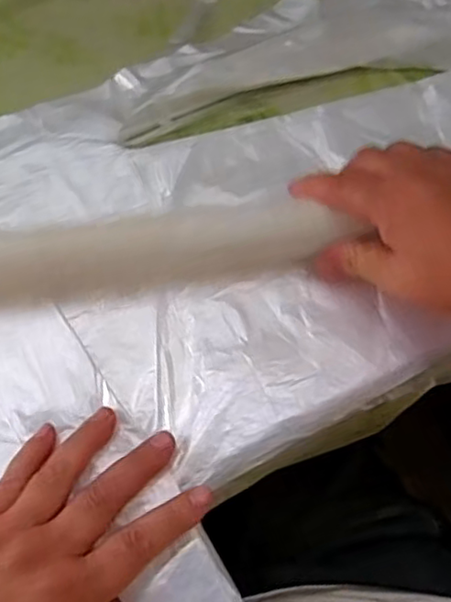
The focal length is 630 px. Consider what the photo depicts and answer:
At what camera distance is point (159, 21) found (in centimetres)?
55.9

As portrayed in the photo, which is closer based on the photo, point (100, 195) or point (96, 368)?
point (96, 368)

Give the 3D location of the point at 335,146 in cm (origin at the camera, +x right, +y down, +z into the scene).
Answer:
(8.3, -11.9, 49.1)

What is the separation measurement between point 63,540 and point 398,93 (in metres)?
0.409

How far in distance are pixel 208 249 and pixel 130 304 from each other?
6.5 cm

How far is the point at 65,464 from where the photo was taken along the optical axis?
0.345 m

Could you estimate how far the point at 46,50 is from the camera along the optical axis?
20.39 inches

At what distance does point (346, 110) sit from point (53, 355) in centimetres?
29.8

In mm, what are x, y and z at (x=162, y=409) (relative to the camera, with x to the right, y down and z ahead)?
(-39, 66, 386)

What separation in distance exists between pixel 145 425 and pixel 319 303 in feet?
0.467

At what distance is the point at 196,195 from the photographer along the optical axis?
45.0 centimetres

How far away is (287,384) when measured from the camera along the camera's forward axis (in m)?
0.397

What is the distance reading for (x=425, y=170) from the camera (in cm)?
39.5

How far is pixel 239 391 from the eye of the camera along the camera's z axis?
0.393 meters

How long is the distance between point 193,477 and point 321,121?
0.291 metres

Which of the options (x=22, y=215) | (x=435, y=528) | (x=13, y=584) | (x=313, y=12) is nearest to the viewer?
(x=13, y=584)

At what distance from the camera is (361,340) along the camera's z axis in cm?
41.8

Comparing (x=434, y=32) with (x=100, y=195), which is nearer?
(x=100, y=195)

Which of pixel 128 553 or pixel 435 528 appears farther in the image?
pixel 435 528

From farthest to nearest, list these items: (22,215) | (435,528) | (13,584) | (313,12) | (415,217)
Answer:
(313,12) > (435,528) > (22,215) > (415,217) > (13,584)

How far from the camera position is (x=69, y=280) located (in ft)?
1.353

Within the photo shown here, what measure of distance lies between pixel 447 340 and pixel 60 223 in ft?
0.887

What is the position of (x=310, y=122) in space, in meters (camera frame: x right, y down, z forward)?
(0.065, -0.141, 0.500)
